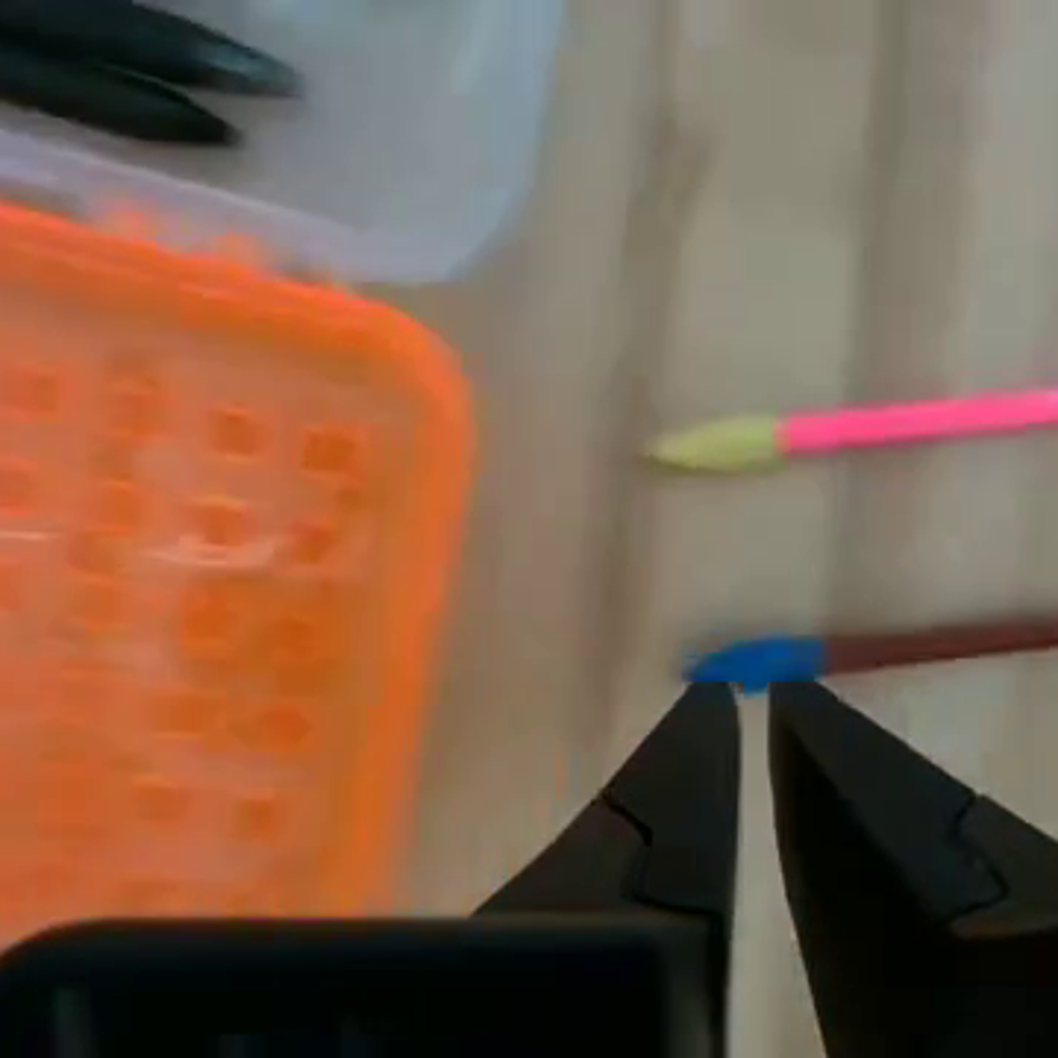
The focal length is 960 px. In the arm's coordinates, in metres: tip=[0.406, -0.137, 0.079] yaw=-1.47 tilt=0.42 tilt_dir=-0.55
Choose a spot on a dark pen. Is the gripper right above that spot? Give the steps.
Dark pen: pixel (92, 92)
Spot straight below the gripper: (605, 631)
Error right in the picture ~ -0.086 m
Error up in the picture ~ 0.092 m
Picture right, in the arm's axes = (cos(yaw), sin(yaw)) = (cos(-1.47), sin(-1.47)) = (0.101, -0.995)
Picture up, in the arm's axes = (-sin(yaw), cos(yaw)) = (0.995, 0.101)
Move = error right * picture right + error up * picture up = -0.086 * (0.101, -0.995) + 0.092 * (0.995, 0.101) = (0.083, 0.095) m
Goal = tip + move = (0.406, -0.137) + (0.083, 0.095) = (0.489, -0.042) m
Distance to move = sqrt(0.083**2 + 0.095**2) = 0.126 m
Lined up (within 0.02 m)? 0.126 >= 0.02, so no
